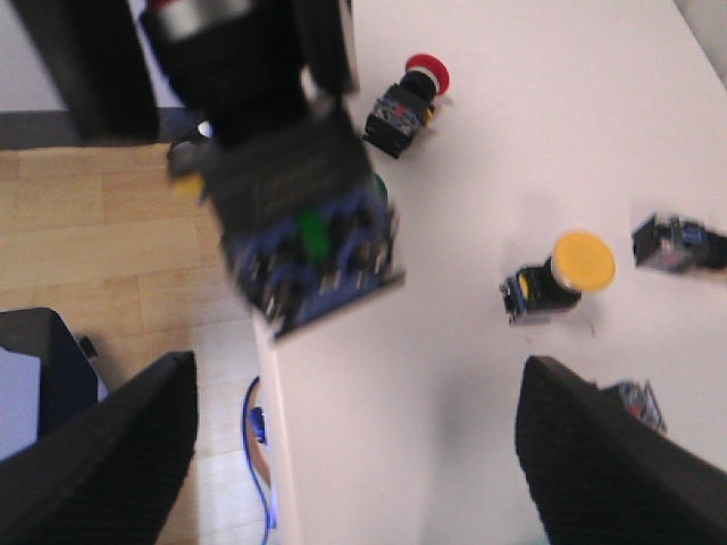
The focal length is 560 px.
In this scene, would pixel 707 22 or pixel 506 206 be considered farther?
pixel 707 22

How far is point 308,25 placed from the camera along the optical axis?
0.098 metres

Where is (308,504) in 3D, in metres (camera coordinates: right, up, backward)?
(-0.029, -0.136, -0.311)

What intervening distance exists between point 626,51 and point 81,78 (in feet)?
1.857

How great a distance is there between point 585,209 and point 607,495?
1.341 feet

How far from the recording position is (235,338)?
109.2 centimetres

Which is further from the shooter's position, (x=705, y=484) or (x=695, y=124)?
(x=695, y=124)

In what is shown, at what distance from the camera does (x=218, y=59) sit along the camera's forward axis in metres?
0.101

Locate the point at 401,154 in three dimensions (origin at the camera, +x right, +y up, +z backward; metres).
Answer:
(0.032, 0.081, -0.436)

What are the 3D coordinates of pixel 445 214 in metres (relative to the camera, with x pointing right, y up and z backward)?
(0.065, 0.034, -0.421)

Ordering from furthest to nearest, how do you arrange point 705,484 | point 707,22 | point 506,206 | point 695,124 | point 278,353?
point 707,22 > point 695,124 > point 506,206 > point 278,353 > point 705,484

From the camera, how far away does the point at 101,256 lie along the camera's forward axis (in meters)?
1.095

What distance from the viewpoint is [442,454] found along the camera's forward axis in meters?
0.342

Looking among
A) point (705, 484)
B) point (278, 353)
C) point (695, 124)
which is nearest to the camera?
point (705, 484)

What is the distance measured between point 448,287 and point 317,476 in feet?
0.506

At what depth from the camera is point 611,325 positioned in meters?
0.415

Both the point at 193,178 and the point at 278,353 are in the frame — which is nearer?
the point at 193,178

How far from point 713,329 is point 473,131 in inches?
9.55

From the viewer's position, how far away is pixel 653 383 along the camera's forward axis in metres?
0.402

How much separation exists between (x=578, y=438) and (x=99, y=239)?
115.6 centimetres

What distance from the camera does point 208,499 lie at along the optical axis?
0.982m

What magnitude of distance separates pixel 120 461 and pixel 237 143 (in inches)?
2.32

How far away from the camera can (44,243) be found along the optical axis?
1.079 meters
